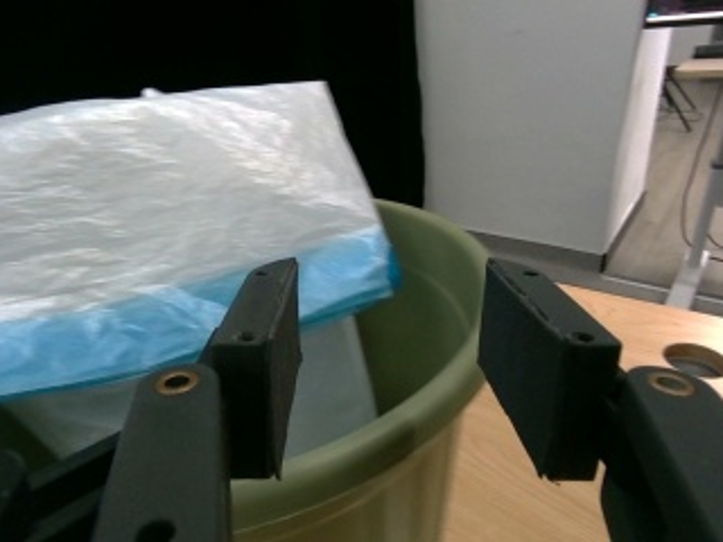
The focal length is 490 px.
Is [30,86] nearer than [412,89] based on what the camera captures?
Yes

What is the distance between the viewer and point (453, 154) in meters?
1.967

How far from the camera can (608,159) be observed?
1.672 m

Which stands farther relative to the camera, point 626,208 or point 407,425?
point 626,208

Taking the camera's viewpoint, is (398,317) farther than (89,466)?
Yes

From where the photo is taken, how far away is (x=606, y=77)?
1.580 meters

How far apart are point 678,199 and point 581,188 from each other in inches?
37.22

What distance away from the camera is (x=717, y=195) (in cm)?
160.8

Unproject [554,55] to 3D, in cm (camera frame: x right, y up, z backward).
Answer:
(63.8, 71.4, -163.1)

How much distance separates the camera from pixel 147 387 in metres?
0.067

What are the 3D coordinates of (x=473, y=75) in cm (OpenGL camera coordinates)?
(40.8, 71.5, -180.0)

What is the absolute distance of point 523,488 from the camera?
0.329 m

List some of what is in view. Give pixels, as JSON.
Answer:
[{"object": "bag", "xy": [118, 213]}]

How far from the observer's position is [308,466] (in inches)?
5.04

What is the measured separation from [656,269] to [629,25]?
839 mm

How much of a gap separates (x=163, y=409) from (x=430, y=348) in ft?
0.671

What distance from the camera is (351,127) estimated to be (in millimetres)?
1653

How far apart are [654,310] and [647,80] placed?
1.619 meters
